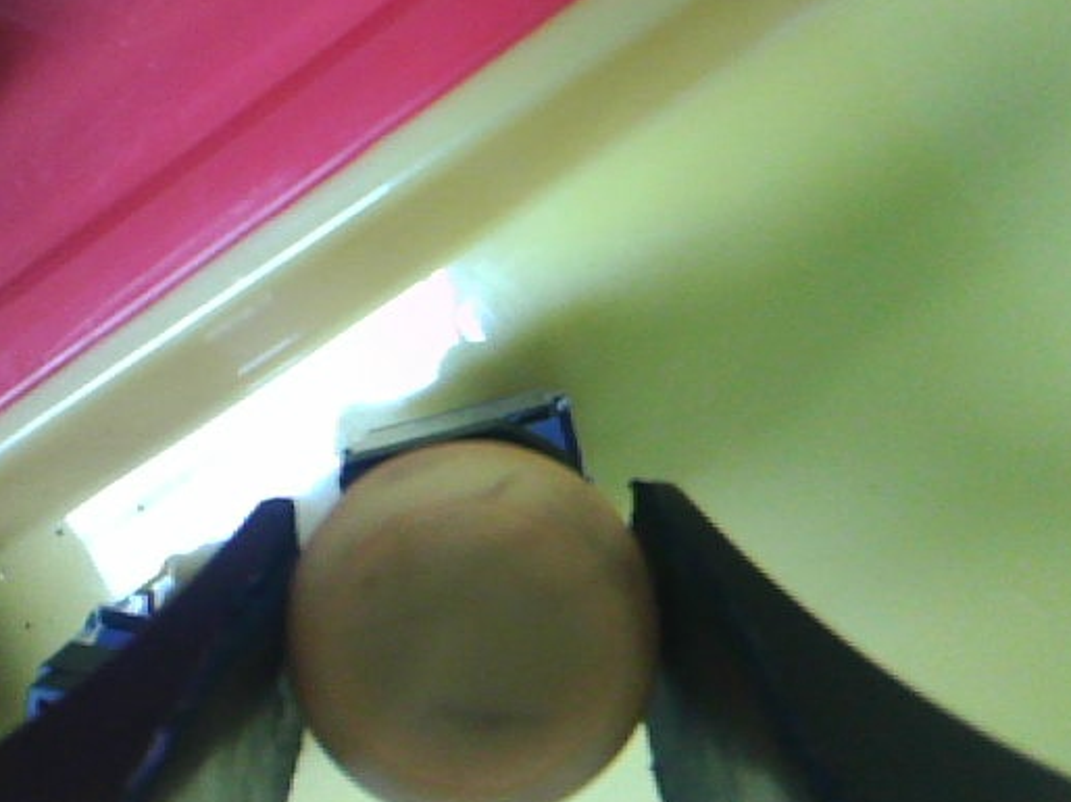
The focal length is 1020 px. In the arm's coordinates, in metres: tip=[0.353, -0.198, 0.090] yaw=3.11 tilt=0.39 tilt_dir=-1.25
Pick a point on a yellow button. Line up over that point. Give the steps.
Yellow button: pixel (478, 642)
Where the gripper would land: (484, 574)
Gap right in the image ≈ 0.003 m
Gap up in the image ≈ 0.000 m
Image right, in the arm's axes = (cos(yaw), sin(yaw)) = (cos(3.11), sin(3.11)) = (-1.000, 0.032)
Image up, in the arm's axes = (-sin(yaw), cos(yaw)) = (-0.032, -1.000)
Move = gap right · image right + gap up · image up = 0.003 · (-1.000, 0.032) + 0.000 · (-0.032, -1.000) = (-0.003, 0.000) m
Target = tip + move = (0.353, -0.198) + (-0.003, 0.000) = (0.350, -0.198) m
Length of the move = √((-0.003)² + 0.000²) = 0.003 m
Lined up to begin with (within 0.02 m)? 0.003 < 0.02, so yes
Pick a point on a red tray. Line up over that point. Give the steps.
Red tray: pixel (213, 26)
Where the gripper would land: (484, 574)
Gap right in the image ≈ -0.058 m
Gap up in the image ≈ 0.083 m
Image right, in the arm's axes = (cos(yaw), sin(yaw)) = (cos(3.11), sin(3.11)) = (-1.000, 0.032)
Image up, in the arm's axes = (-sin(yaw), cos(yaw)) = (-0.032, -1.000)
Move = gap right · image right + gap up · image up = -0.058 · (-1.000, 0.032) + 0.083 · (-0.032, -1.000) = (0.055, -0.085) m
Target = tip + move = (0.353, -0.198) + (0.055, -0.085) = (0.408, -0.283) m
Length of the move = √(0.055² + (-0.085)²) = 0.101 m
Lined up to begin with (within 0.02 m)? 0.101 ≥ 0.02, so no
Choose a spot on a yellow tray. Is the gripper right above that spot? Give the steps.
Yellow tray: pixel (882, 232)
Where the gripper would land: (484, 574)
Gap right in the image ≈ 0.061 m
Gap up in the image ≈ 0.041 m
Image right, in the arm's axes = (cos(yaw), sin(yaw)) = (cos(3.11), sin(3.11)) = (-1.000, 0.032)
Image up, in the arm's axes = (-sin(yaw), cos(yaw)) = (-0.032, -1.000)
Move = gap right · image right + gap up · image up = 0.061 · (-1.000, 0.032) + 0.041 · (-0.032, -1.000) = (-0.062, -0.039) m
Target = tip + move = (0.353, -0.198) + (-0.062, -0.039) = (0.291, -0.237) m
Length of the move = √((-0.062)² + (-0.039)²) = 0.073 m
Lined up (within 0.02 m)? 0.073 ≥ 0.02, so no
